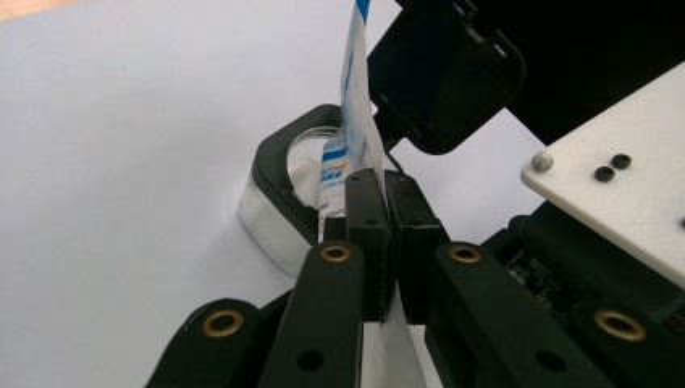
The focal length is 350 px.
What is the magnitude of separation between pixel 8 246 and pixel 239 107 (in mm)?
169

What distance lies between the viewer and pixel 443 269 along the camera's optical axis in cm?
6.9

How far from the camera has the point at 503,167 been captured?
1.238 feet

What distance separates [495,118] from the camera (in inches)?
16.05

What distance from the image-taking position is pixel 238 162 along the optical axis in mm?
264

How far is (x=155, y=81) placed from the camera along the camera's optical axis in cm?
26.6

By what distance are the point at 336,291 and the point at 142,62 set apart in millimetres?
283

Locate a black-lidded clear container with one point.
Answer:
[278, 181]

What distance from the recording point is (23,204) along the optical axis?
202 mm

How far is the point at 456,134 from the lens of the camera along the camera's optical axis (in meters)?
0.197

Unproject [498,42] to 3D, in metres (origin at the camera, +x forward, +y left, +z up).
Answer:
(0.166, -0.074, 0.072)

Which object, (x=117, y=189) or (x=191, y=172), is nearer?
(x=117, y=189)

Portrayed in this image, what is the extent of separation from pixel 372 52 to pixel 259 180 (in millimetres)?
100

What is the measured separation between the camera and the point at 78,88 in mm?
241

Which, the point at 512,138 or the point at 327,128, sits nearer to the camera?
the point at 327,128

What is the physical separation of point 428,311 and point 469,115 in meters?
0.135

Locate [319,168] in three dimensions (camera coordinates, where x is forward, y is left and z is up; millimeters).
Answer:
(202, 14, 15)
